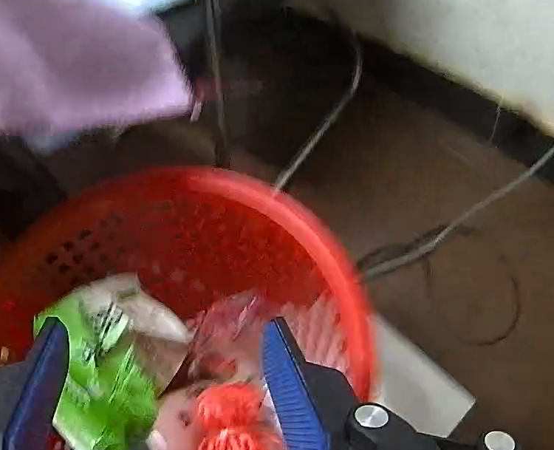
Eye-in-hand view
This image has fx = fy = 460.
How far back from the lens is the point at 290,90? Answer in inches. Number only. 42
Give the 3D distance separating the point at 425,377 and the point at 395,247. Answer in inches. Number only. 10
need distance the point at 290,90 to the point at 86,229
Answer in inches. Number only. 35
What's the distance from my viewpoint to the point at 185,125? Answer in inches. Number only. 41
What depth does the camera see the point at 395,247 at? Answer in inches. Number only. 33
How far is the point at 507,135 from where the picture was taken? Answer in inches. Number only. 34
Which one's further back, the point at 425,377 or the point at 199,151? point at 199,151
